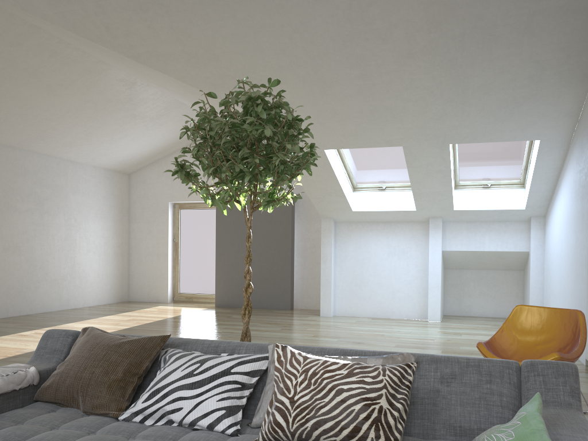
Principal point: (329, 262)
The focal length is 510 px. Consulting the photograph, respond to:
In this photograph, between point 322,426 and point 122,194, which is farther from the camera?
point 122,194

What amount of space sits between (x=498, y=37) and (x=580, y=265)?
8.24 ft

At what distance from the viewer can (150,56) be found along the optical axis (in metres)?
5.47

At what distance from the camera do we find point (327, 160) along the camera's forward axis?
7.06 metres

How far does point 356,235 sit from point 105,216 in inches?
208

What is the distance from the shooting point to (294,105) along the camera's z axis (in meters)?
5.98

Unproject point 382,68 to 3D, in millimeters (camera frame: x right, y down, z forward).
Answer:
(544, -1999, 5247)

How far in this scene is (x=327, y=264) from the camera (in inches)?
348

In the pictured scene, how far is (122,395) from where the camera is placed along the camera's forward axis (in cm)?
216

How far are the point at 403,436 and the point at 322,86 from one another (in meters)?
4.51

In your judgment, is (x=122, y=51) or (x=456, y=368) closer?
(x=456, y=368)

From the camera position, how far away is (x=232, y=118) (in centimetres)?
256

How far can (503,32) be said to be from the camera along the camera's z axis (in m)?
4.63

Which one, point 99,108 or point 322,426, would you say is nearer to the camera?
point 322,426

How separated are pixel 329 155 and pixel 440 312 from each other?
3191 mm

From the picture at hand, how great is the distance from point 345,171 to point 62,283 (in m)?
5.63

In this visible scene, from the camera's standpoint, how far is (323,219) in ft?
29.1

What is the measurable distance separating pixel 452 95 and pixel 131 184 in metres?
7.92

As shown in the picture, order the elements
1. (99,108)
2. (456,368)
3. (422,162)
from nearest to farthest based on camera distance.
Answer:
1. (456,368)
2. (422,162)
3. (99,108)

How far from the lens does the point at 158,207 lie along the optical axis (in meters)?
10.9

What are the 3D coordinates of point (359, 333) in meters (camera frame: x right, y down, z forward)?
(0.42, 0.98, 7.06)

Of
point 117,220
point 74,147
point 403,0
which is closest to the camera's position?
point 403,0

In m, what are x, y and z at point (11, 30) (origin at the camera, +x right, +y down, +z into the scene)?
(-3.63, -2.65, 5.82)
